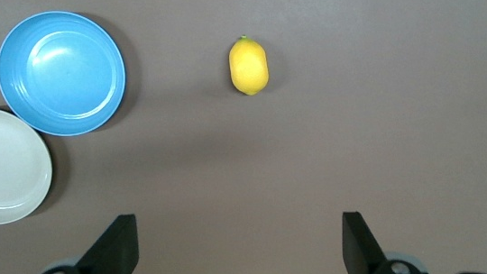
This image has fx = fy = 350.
Input: The lemon less wide than 10 centimetres? Answer yes or no.
Output: yes
Input: What would the lemon measure tip to tip? A rough figure will do. Say it as you would aloud.
Output: nine centimetres
Input: Can you tell how far the lemon is from the camera? A rough figure will do. Say it as you would aloud.
Output: fifty-two centimetres
